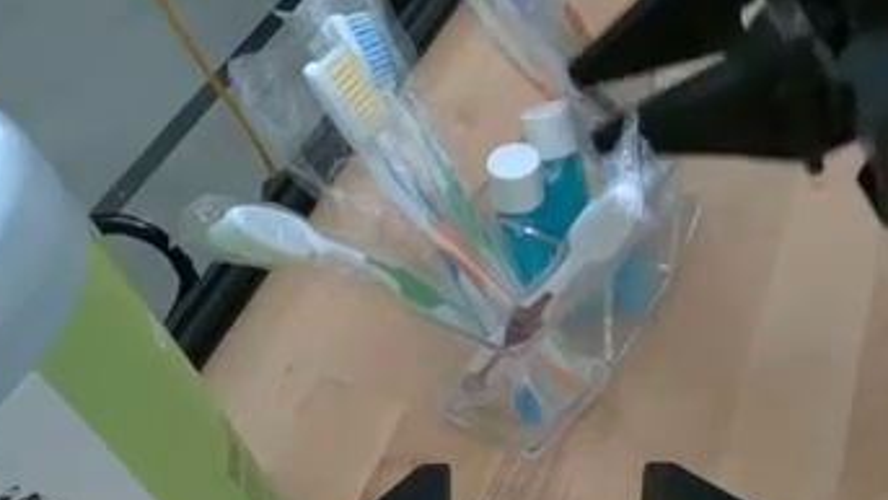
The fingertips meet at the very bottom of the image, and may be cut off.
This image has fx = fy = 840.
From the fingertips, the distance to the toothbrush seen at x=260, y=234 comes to 18 centimeters.
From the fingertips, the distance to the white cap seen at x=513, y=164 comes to 25 centimeters.
